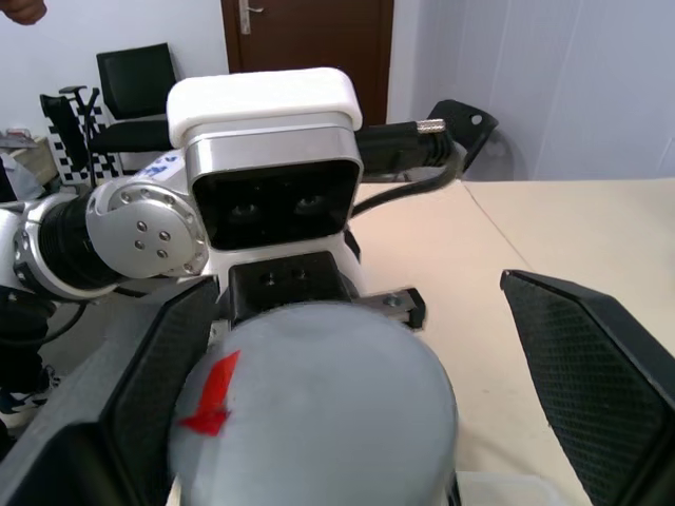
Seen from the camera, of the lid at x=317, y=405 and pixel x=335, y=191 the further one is pixel x=335, y=191.
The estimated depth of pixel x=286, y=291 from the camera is 0.123 meters.
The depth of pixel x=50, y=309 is 0.275 meters.
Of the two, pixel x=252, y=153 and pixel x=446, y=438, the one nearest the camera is pixel x=446, y=438.
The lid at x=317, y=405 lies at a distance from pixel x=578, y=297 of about 0.049 meters.
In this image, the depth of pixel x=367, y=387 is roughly 0.072 meters.
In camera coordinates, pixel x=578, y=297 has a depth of 0.073 meters.
